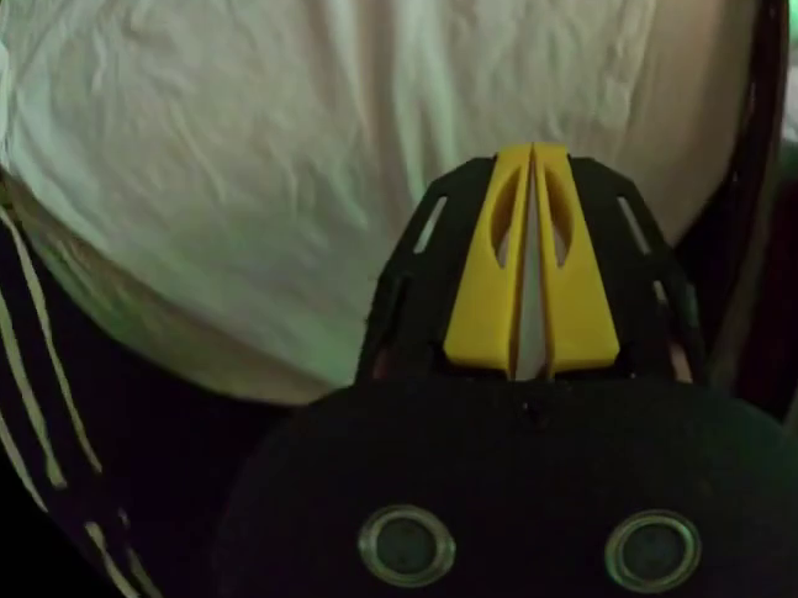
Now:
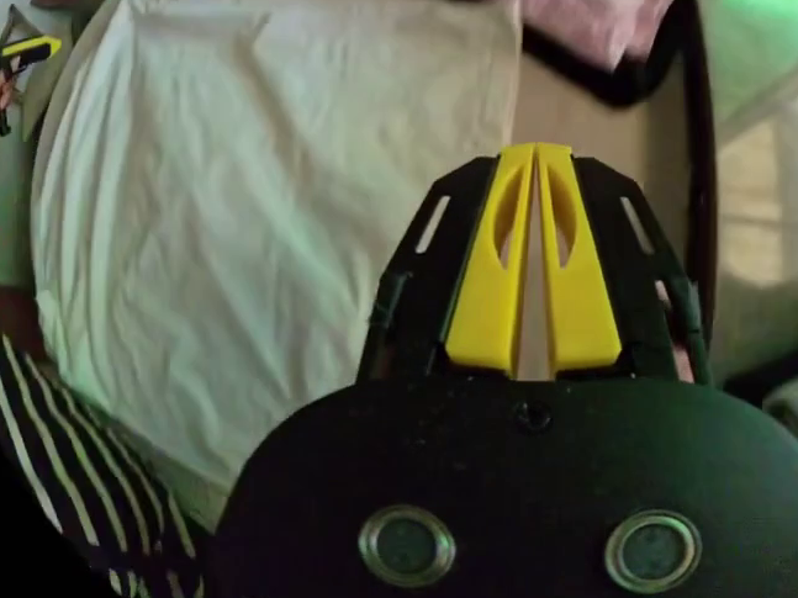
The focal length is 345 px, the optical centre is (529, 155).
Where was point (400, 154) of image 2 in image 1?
out of view
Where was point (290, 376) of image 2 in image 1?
[359, 26]
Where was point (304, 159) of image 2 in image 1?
out of view
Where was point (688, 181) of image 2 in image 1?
[755, 6]
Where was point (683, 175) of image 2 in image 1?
[752, 0]
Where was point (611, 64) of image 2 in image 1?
out of view
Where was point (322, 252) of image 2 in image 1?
out of view
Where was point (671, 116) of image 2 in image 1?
out of view
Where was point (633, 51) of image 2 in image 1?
out of view
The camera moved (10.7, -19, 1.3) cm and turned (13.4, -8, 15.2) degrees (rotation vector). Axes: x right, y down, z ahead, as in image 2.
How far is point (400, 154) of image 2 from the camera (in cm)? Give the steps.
Match in image 1: out of view, so can't triangulate
Estimated depth: about 29.2 cm
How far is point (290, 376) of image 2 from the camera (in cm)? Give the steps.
Match in image 1: (359, 26)
Lens distortion: too large to triangulate
Estimated depth: about 21.3 cm
